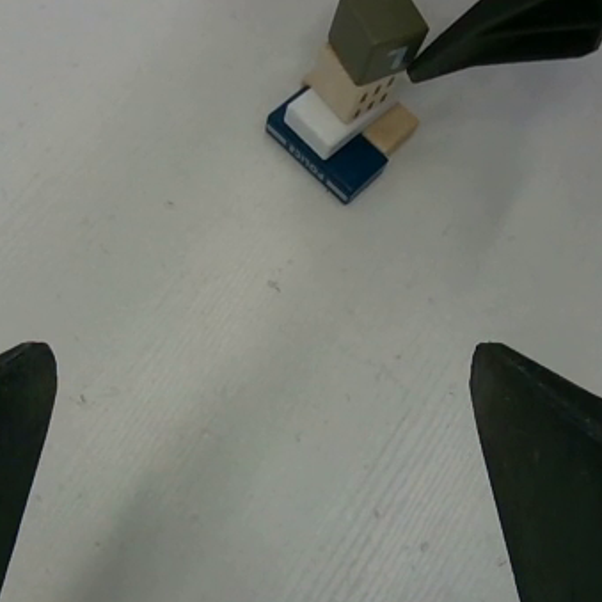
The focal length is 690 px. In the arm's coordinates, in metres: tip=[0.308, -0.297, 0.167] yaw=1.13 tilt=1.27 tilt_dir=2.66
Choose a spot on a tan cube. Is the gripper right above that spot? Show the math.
Tan cube: pixel (327, 79)
Where the gripper would land: (227, 494)
Gap right in the image ≈ 0.039 m
Gap up in the image ≈ 0.184 m
Image right, in the arm's axes = (cos(yaw), sin(yaw)) = (cos(1.13), sin(1.13)) = (0.427, 0.904)
Image up, in the arm's axes = (-sin(yaw), cos(yaw)) = (-0.904, 0.427)
Move = gap right × image right + gap up × image up = 0.039 × (0.427, 0.904) + 0.184 × (-0.904, 0.427) = (-0.150, 0.114) m
New position = tip + move = (0.308, -0.297) + (-0.150, 0.114) = (0.158, -0.183) m
Distance to move = √((-0.150)² + 0.114²) = 0.188 m
Lined up (within 0.02 m)? 0.188 ≥ 0.02, so no
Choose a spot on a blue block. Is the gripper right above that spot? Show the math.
Blue block: pixel (359, 162)
Where the gripper would land: (227, 494)
Gap right in the image ≈ 0.061 m
Gap up in the image ≈ 0.163 m
Image right, in the arm's axes = (cos(yaw), sin(yaw)) = (cos(1.13), sin(1.13)) = (0.427, 0.904)
Image up, in the arm's axes = (-sin(yaw), cos(yaw)) = (-0.904, 0.427)
Move = gap right × image right + gap up × image up = 0.061 × (0.427, 0.904) + 0.163 × (-0.904, 0.427) = (-0.121, 0.125) m
New position = tip + move = (0.308, -0.297) + (-0.121, 0.125) = (0.187, -0.172) m
Distance to move = √((-0.121)² + 0.125²) = 0.174 m
Lined up (within 0.02 m)? 0.174 ≥ 0.02, so no
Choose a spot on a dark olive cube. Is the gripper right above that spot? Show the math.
Dark olive cube: pixel (379, 29)
Where the gripper would land: (227, 494)
Gap right in the image ≈ 0.054 m
Gap up in the image ≈ 0.178 m
Image right, in the arm's axes = (cos(yaw), sin(yaw)) = (cos(1.13), sin(1.13)) = (0.427, 0.904)
Image up, in the arm's axes = (-sin(yaw), cos(yaw)) = (-0.904, 0.427)
Move = gap right × image right + gap up × image up = 0.054 × (0.427, 0.904) + 0.178 × (-0.904, 0.427) = (-0.138, 0.125) m
New position = tip + move = (0.308, -0.297) + (-0.138, 0.125) = (0.170, -0.172) m
Distance to move = √((-0.138)² + 0.125²) = 0.186 m
Lined up (within 0.02 m)? 0.186 ≥ 0.02, so no
